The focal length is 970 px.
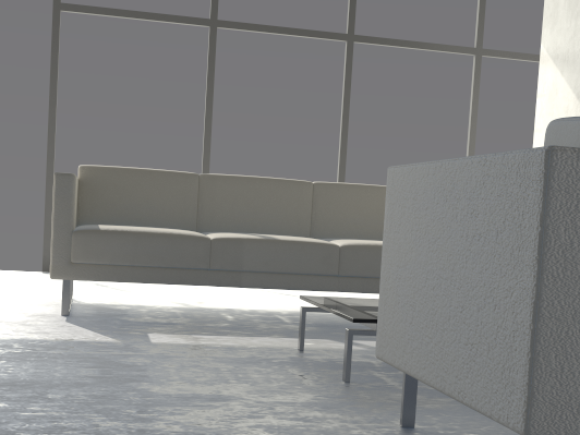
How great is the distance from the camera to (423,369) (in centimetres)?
187

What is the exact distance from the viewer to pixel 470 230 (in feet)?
5.53

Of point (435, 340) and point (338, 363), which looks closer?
point (435, 340)

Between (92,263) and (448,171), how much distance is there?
2.50 metres

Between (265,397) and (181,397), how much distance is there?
0.22 m

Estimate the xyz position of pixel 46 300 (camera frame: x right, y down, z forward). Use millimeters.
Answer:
(-1163, 398, 4633)

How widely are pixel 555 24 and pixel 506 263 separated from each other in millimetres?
4699

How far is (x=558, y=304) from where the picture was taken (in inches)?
56.0

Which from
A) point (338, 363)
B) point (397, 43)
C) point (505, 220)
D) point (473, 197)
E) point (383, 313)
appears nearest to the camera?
point (505, 220)

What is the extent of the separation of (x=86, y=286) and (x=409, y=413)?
12.1 feet

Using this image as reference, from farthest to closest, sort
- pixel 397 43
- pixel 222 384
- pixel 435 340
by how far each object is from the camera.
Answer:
1. pixel 397 43
2. pixel 222 384
3. pixel 435 340

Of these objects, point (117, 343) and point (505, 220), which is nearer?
point (505, 220)

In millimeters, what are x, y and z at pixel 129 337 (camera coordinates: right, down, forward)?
(-578, 433, 3473)

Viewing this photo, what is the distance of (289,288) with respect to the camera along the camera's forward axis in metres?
4.21

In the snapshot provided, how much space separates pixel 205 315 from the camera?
14.3 feet

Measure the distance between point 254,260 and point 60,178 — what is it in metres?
0.87

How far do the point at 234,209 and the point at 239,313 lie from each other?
1.72 feet

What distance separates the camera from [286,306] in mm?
5037

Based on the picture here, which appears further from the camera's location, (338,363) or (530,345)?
(338,363)

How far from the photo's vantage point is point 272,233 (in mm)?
4791

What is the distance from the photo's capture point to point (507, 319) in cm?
151

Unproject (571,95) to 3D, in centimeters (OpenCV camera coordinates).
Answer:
(163, -70, 561)

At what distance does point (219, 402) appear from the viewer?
2356 millimetres
